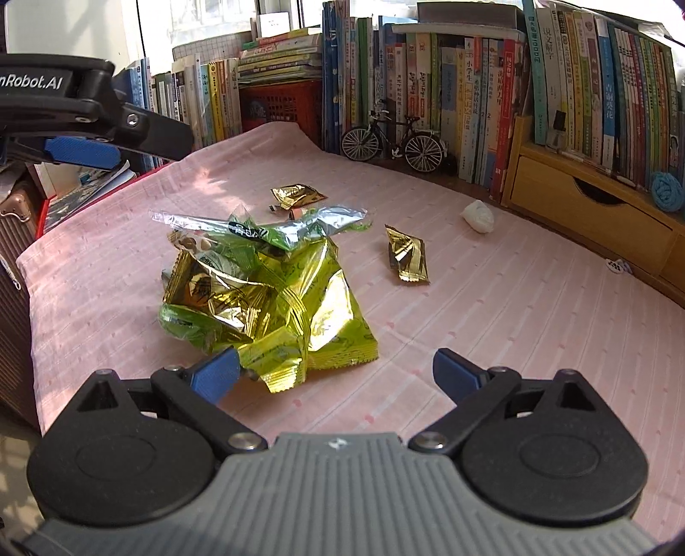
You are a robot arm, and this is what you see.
1. Tell me the distance from the viewpoint to point (x=309, y=248).
The depth is 24.0 cm.
2. Which one is more in the foreground, point (x=390, y=274) or point (x=370, y=57)?
Point (x=390, y=274) is nearer.
3. I'd like the distance from the camera to point (x=232, y=47).
About 70.3 cm from the camera.
4. How far does the camera sit from point (x=182, y=395)?
That's 7.0 cm.
